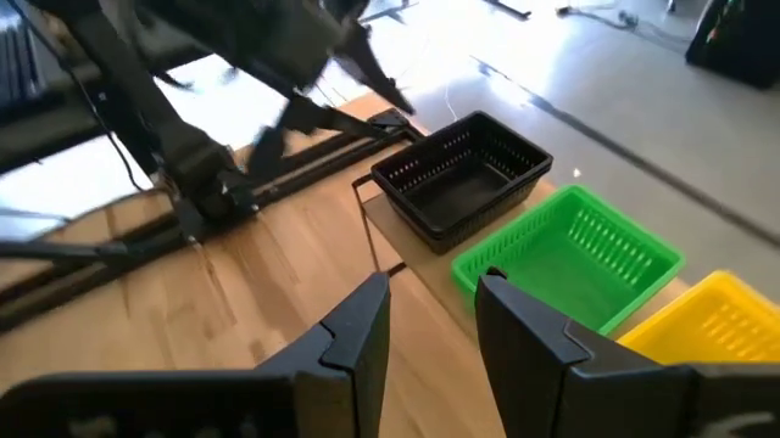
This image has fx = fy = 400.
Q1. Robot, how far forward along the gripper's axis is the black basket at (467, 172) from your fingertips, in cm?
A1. 39 centimetres.

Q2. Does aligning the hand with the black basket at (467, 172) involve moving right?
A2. Yes.

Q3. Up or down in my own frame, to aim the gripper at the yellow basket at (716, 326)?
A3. Down.

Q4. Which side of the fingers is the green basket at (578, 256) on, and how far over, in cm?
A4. 17 centimetres right.

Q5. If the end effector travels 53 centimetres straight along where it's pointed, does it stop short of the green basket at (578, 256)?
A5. No.

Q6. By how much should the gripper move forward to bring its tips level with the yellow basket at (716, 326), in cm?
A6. 17 centimetres.

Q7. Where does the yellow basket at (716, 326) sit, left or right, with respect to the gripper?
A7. Right.

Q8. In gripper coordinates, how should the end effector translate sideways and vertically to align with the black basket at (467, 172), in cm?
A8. 8 centimetres right, 6 centimetres down.

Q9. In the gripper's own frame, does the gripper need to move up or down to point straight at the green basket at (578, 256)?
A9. Down.

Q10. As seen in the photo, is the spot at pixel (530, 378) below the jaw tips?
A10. Yes.

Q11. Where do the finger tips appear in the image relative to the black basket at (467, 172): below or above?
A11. Below.

